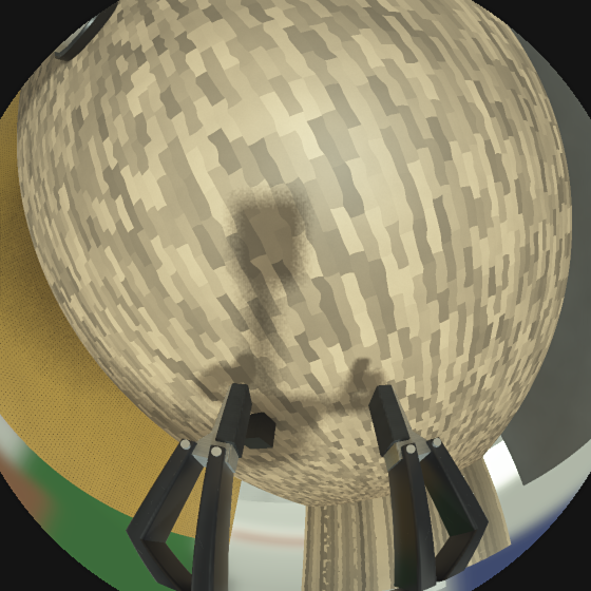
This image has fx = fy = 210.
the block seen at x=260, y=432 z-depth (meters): 0.162
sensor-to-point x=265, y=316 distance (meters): 0.134
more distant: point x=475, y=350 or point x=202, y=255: point x=475, y=350
